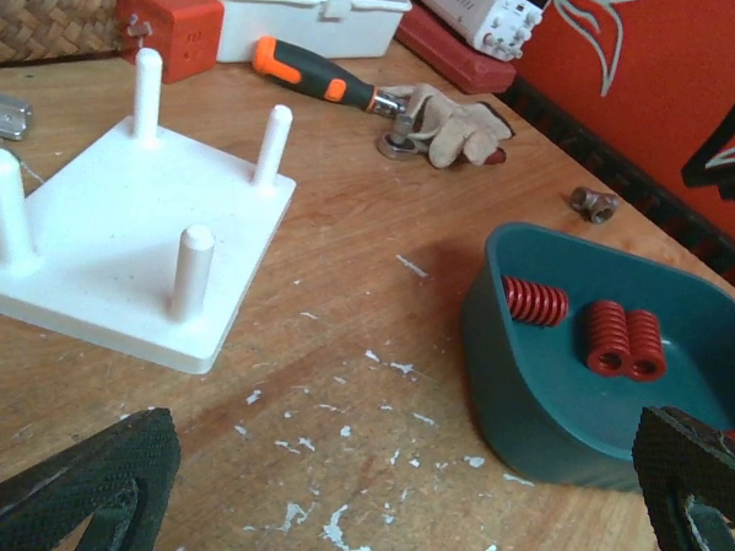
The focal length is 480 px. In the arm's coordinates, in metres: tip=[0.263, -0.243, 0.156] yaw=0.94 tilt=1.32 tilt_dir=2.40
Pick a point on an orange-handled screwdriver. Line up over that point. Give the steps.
Orange-handled screwdriver: pixel (298, 69)
Going straight down, the gripper lands: below the image
Error right in the image ≈ -0.065 m
Error up in the image ≈ 0.396 m
Image right, in the arm's axes = (cos(yaw), sin(yaw)) = (cos(0.94), sin(0.94)) = (0.590, 0.808)
Image up, in the arm's axes = (-sin(yaw), cos(yaw)) = (-0.808, 0.590)
Move = error right · image right + error up · image up = -0.065 · (0.590, 0.808) + 0.396 · (-0.808, 0.590) = (-0.358, 0.181) m
New position = tip + move = (0.263, -0.243) + (-0.358, 0.181) = (-0.095, -0.062) m
Distance to move = √((-0.358)² + 0.181²) = 0.401 m
Already lined up (within 0.02 m)? 0.401 ≥ 0.02, so no
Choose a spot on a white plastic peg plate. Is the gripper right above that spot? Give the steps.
White plastic peg plate: pixel (153, 208)
Going straight down, the gripper lands: below the image
Error right in the image ≈ -0.108 m
Error up in the image ≈ 0.176 m
Image right, in the arm's axes = (cos(yaw), sin(yaw)) = (cos(0.94), sin(0.94)) = (0.590, 0.808)
Image up, in the arm's axes = (-sin(yaw), cos(yaw)) = (-0.808, 0.590)
Move = error right · image right + error up · image up = -0.108 · (0.590, 0.808) + 0.176 · (-0.808, 0.590) = (-0.206, 0.017) m
New position = tip + move = (0.263, -0.243) + (-0.206, 0.017) = (0.057, -0.226) m
Distance to move = √((-0.206)² + 0.017²) = 0.207 m
Lined up (within 0.02 m)? 0.207 ≥ 0.02, so no
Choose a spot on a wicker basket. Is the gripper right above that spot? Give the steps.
Wicker basket: pixel (55, 4)
Going straight down, the gripper lands: below the image
Error right in the image ≈ -0.218 m
Error up in the image ≈ 0.297 m
Image right, in the arm's axes = (cos(yaw), sin(yaw)) = (cos(0.94), sin(0.94)) = (0.590, 0.808)
Image up, in the arm's axes = (-sin(yaw), cos(yaw)) = (-0.808, 0.590)
Move = error right · image right + error up · image up = -0.218 · (0.590, 0.808) + 0.297 · (-0.808, 0.590) = (-0.369, -0.001) m
New position = tip + move = (0.263, -0.243) + (-0.369, -0.001) = (-0.106, -0.244) m
Distance to move = √((-0.369)² + (-0.001)²) = 0.369 m
Lined up (within 0.02 m)? 0.369 ≥ 0.02, so no
